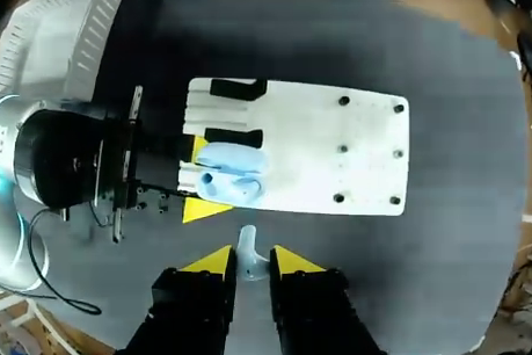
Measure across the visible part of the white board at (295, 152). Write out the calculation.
True size ≈ 15.8 cm
Opposite edges: (291, 211), (300, 84)
Size in the image = √((300 − 291)² + (211 − 84)²) = 127 px
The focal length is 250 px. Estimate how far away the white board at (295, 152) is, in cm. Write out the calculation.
Distance from the camera = focal length × true size / size in the image = 250 × 15.8 / 127 = 31.1 cm
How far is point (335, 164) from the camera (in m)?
0.291
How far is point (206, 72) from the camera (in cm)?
30.8
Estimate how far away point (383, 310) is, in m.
0.290
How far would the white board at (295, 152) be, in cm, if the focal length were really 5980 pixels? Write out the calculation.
Distance from the camera = focal length × true size / size in the image = 5980 × 15.8 / 127 = 744.0 cm
